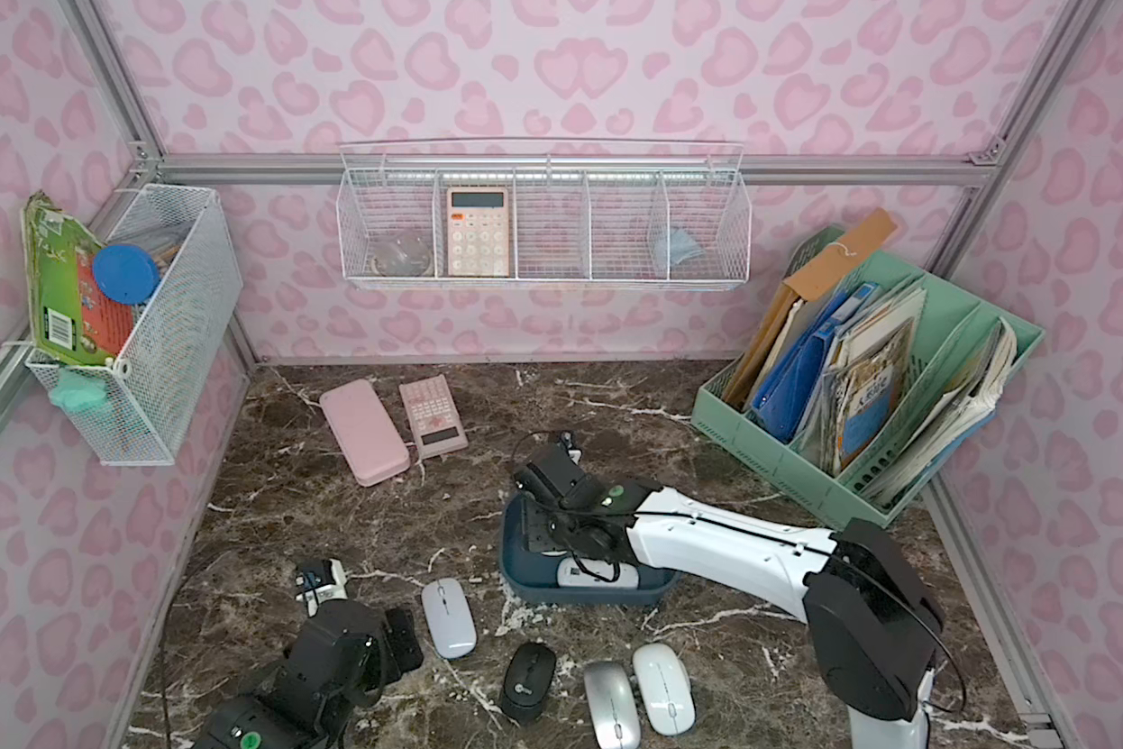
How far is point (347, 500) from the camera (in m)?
1.05
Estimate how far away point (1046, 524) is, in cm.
92.1
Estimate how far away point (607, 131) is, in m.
0.95
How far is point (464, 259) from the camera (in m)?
0.97
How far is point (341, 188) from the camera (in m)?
0.91
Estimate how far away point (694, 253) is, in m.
1.02
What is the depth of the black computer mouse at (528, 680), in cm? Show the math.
Edge pixels: (517, 720), (538, 640)
True size: about 9.9 cm
Apparent size = sqrt((538 - 517)^2 + (720 - 640)^2) = 83 px
Focal length: about 670 px
Distance = focal length * true size / apparent size = 670 * 9.9 / 83 = 79.9 cm
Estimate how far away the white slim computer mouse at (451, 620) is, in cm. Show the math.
Edge pixels: (442, 579), (460, 661)
True size: about 11.0 cm
Apparent size = sqrt((460 - 442)^2 + (661 - 579)^2) = 84 px
Distance = focal length * true size / apparent size = 670 * 11.0 / 84 = 87.7 cm
